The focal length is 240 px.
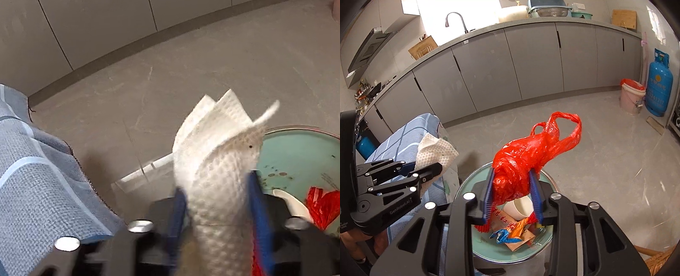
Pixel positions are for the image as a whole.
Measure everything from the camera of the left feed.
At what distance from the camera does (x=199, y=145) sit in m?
0.118

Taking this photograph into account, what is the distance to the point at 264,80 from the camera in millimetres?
846

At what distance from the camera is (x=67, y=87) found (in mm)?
1093

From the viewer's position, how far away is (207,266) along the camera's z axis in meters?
0.098

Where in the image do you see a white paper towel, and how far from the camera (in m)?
(218, 160), 0.111 m

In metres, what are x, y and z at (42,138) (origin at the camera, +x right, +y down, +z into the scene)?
(-0.149, 0.003, 0.258)

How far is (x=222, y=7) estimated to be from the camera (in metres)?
1.065

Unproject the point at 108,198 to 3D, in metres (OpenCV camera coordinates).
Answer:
(-0.192, 0.186, 0.726)

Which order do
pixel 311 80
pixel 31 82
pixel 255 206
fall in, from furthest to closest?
pixel 31 82, pixel 311 80, pixel 255 206

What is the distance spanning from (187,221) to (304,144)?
0.215m

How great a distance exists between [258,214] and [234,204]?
2.2cm

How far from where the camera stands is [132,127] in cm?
86.4

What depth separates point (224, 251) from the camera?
0.098 meters

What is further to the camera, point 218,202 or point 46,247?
point 46,247

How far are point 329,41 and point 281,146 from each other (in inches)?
38.52

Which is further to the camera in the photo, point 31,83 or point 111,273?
point 31,83

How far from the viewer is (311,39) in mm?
931
